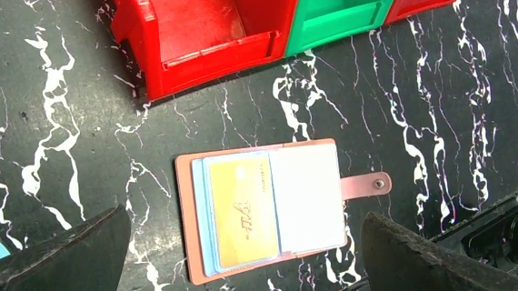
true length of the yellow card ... 87 mm
